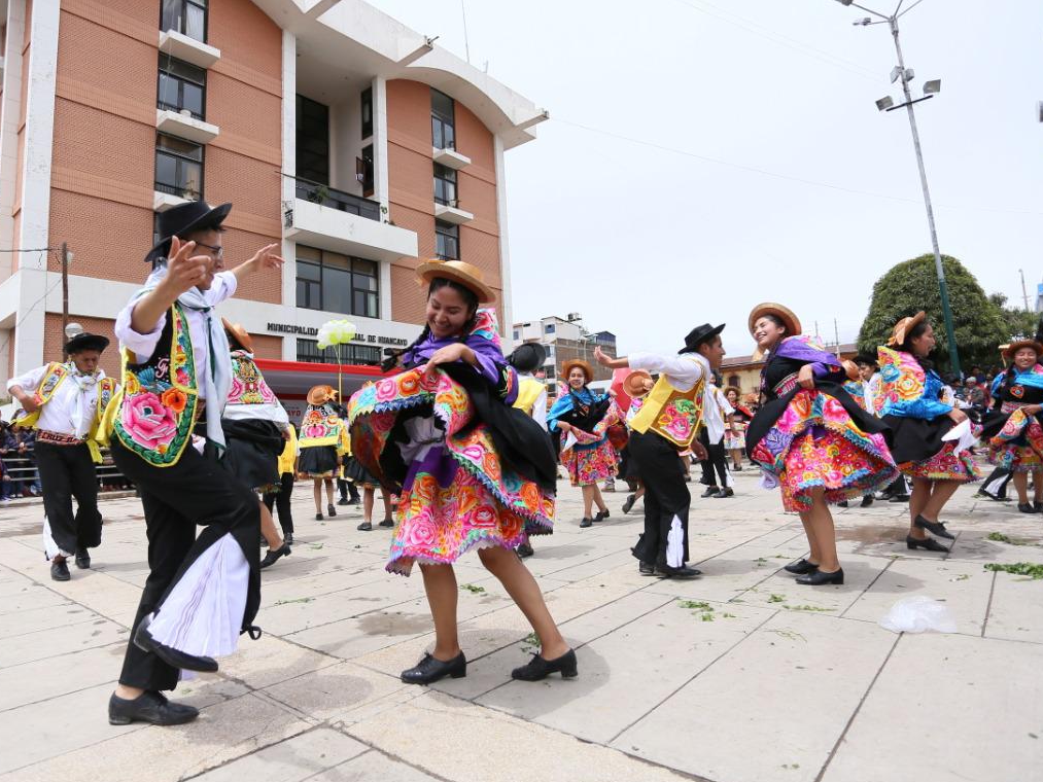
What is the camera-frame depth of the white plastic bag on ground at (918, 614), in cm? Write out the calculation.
Opposite edges: (880, 622), (954, 620)
True size across the line of sight ≈ 36.4 cm
Size in pixels = sqrt((954 - 880)^2 + (622 - 620)^2) = 74 px
Focal length ≈ 650 px
Distance from the camera = focal length * true size / size in pixels = 650 * 36.4 / 74 = 319.7 cm
